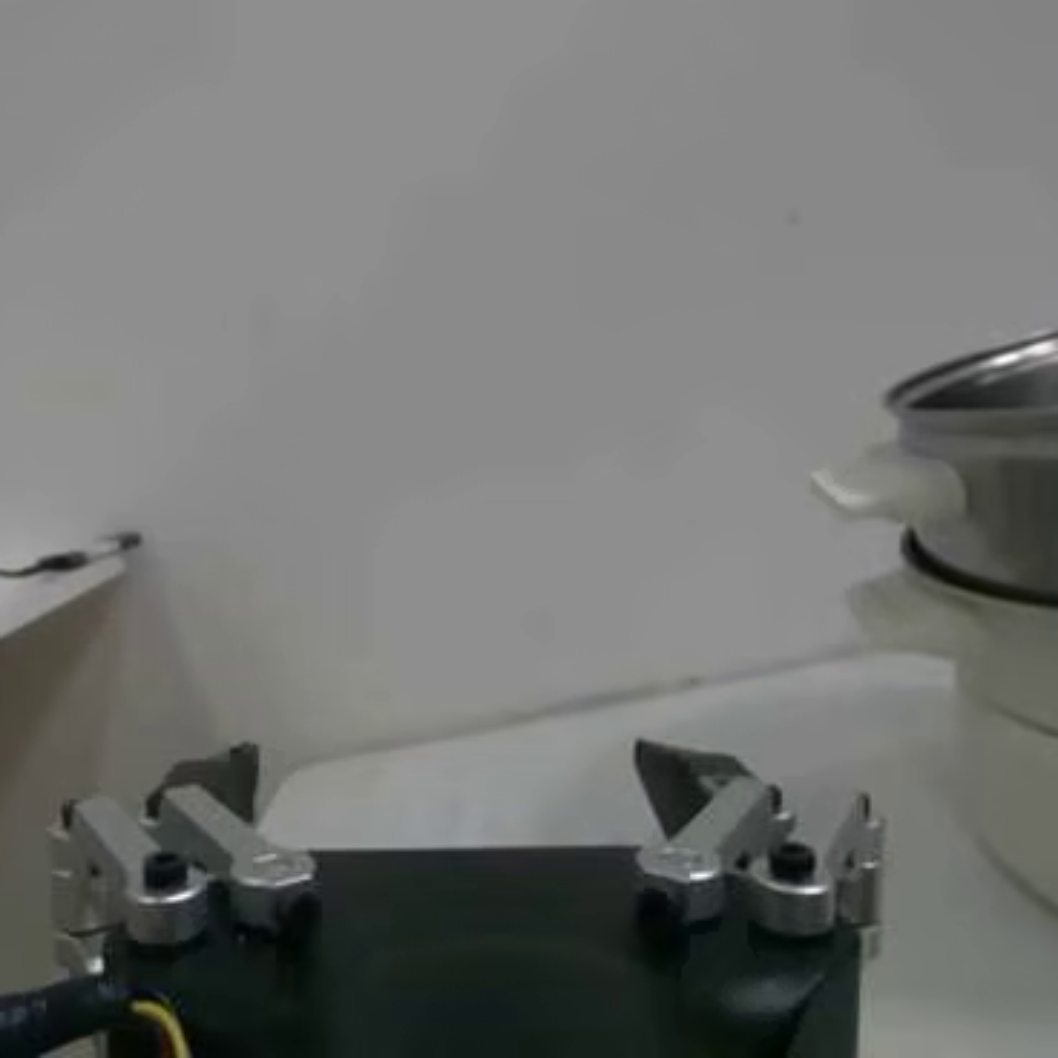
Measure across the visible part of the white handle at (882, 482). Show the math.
Actual size ≈ 6.7 cm
Endpoints: (812, 475), (963, 492)
Size in the image = sqrt((963 - 812)^2 + (492 - 475)^2) = 152 px
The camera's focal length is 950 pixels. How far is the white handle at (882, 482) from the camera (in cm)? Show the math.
Distance from the camera = focal length * actual size / size in the image = 950 * 6.7 / 152 = 41.9 cm
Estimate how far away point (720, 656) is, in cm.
72.8
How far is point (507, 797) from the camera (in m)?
0.628
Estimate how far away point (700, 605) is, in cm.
72.4
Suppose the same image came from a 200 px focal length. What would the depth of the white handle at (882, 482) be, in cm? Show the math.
Distance from the camera = focal length * actual size / size in the image = 200 * 6.7 / 152 = 8.8 cm
